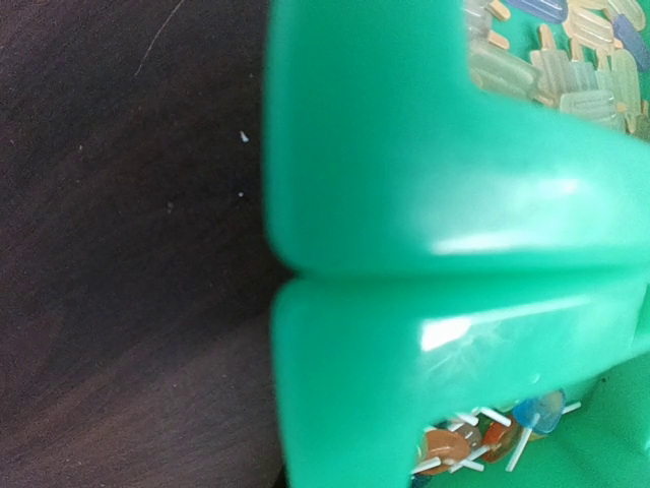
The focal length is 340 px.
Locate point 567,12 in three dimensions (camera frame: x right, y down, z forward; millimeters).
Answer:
(85, -88, 83)

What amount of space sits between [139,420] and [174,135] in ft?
0.440

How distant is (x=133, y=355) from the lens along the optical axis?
131mm

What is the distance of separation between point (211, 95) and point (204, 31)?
1.12 inches

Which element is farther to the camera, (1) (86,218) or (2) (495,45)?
(1) (86,218)

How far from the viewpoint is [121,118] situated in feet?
0.364

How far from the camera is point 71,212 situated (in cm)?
11.5

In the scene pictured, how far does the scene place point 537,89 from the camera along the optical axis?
0.085 metres

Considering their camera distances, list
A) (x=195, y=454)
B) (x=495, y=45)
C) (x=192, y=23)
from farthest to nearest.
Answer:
1. (x=195, y=454)
2. (x=192, y=23)
3. (x=495, y=45)

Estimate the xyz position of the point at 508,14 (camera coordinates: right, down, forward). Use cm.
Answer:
(5.6, -7.6, 8.1)

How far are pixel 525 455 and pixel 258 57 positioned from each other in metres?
0.200

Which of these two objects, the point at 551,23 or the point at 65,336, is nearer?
the point at 551,23

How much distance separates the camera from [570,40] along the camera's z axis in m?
0.085

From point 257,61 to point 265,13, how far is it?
0.85 inches

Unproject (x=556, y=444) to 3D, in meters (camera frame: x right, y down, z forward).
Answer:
(0.104, 0.089, 0.120)

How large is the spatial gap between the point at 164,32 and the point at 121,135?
4.6 centimetres

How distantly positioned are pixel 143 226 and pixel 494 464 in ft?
0.571

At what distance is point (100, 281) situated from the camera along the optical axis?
122 mm

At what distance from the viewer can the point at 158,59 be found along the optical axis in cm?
10.8

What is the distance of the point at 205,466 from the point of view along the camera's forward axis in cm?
14.7

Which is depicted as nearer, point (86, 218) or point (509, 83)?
point (509, 83)

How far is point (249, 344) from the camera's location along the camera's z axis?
5.36 inches

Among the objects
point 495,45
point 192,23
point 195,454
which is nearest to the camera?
point 495,45
